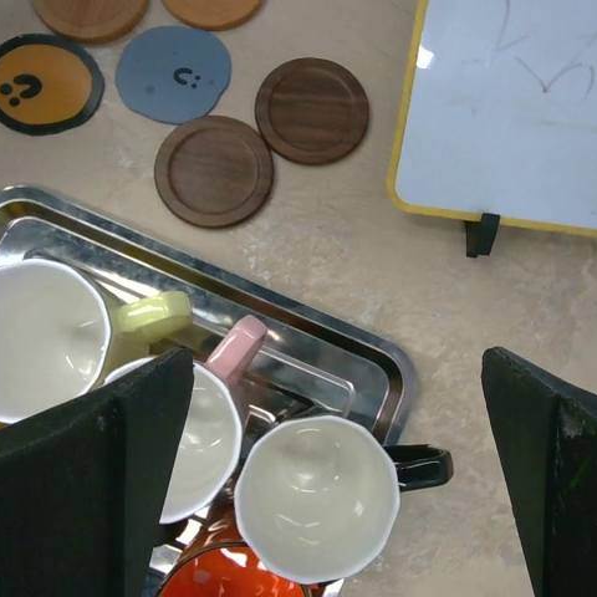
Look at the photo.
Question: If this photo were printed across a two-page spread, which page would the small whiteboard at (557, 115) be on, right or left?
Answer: Right

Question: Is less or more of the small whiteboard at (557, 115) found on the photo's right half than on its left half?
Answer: More

